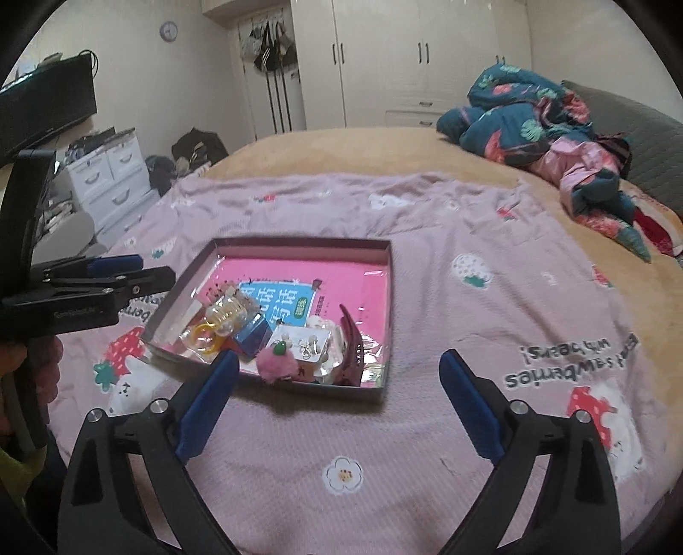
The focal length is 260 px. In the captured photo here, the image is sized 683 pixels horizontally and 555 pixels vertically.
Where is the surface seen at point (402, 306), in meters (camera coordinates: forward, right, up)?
(0.313, 0.078, -0.032)

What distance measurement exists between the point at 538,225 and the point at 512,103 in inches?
30.79

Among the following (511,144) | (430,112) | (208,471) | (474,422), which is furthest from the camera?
(430,112)

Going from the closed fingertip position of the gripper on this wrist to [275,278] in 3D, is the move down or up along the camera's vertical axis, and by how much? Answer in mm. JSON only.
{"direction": "up", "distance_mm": 39}

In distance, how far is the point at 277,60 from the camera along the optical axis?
2172 millimetres

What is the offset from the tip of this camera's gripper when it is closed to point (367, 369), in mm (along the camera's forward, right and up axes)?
(132, 28, -55)

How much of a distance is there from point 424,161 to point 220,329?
2.793 feet

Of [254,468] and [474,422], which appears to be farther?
[254,468]

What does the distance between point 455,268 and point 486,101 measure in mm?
1090

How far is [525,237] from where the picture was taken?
397mm

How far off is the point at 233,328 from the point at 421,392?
8.24 inches

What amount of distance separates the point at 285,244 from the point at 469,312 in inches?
11.27

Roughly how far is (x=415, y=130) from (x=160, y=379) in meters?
1.62

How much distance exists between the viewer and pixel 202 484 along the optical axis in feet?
0.53

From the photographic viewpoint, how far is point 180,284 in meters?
0.35

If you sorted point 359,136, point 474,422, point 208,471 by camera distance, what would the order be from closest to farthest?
1. point 474,422
2. point 208,471
3. point 359,136

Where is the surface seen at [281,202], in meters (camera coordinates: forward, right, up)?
(0.560, -0.130, 0.176)

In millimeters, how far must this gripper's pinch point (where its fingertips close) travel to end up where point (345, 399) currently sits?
128

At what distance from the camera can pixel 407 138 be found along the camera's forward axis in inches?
45.20

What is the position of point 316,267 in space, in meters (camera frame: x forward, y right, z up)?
(0.394, -0.033, 0.021)

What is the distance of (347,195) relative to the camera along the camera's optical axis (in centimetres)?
55.1

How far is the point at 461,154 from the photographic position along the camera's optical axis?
92.4 cm

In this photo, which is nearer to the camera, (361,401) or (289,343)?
(361,401)

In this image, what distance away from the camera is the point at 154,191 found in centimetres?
128.6

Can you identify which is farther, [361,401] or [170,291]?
[170,291]

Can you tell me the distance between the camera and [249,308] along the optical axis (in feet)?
1.03

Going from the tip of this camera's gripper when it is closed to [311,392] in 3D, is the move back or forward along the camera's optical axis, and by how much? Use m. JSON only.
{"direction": "forward", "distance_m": 0.101}
